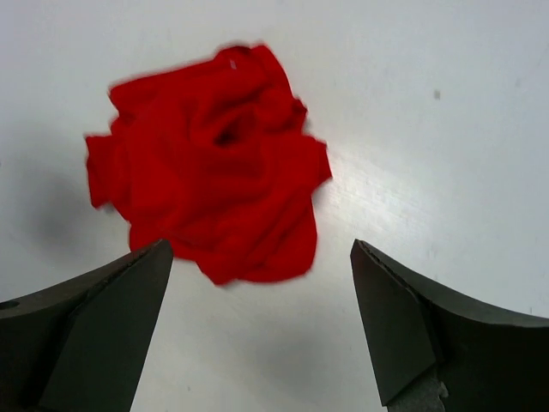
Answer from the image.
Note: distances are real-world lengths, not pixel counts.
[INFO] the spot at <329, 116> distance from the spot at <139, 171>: 19.5 cm
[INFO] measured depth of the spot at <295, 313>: 33.3 cm
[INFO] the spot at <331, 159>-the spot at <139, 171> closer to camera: The spot at <139, 171>
